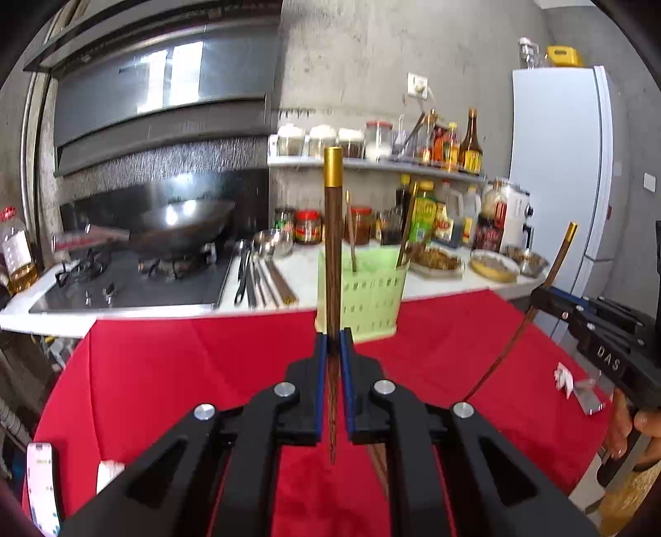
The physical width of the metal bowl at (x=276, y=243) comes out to 4.7 inches.
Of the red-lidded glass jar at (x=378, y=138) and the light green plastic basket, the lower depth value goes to the light green plastic basket.
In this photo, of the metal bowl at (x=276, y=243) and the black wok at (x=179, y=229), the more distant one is the metal bowl.
